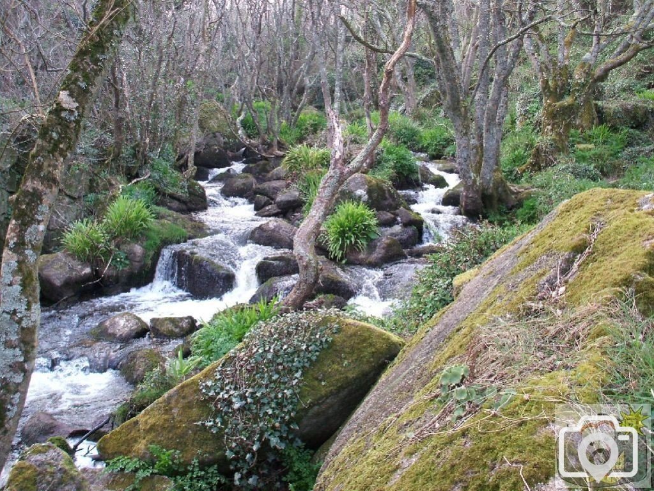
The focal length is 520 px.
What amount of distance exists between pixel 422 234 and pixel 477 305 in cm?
888

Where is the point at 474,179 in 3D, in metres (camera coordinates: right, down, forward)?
(3.35, -1.50, 11.95)

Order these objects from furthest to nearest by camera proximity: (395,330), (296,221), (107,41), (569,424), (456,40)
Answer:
(456,40), (296,221), (395,330), (107,41), (569,424)

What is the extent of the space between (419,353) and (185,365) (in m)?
3.69

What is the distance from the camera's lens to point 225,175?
17.6 m

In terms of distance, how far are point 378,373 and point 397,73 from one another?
57.8 feet

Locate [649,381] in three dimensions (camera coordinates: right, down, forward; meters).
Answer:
(1.08, 0.45, 1.75)

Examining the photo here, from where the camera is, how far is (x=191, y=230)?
497 inches

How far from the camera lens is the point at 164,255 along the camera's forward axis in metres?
11.6

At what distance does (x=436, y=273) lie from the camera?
7274 mm

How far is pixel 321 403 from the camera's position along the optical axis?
4.23m

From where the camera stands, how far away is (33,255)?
3.67 m

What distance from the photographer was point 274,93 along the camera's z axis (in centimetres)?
1873

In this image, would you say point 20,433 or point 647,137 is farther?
point 647,137

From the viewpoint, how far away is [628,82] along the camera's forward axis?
1640cm

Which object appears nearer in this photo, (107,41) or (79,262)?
(107,41)

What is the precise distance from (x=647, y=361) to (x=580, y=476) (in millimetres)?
502

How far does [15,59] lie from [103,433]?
10.00 m

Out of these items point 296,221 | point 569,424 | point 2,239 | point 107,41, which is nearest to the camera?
point 569,424

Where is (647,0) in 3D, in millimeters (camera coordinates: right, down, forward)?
(7338, -5598, 11996)

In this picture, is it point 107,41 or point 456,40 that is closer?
point 107,41

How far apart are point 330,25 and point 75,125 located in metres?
17.7

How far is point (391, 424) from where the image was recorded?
2.69 m
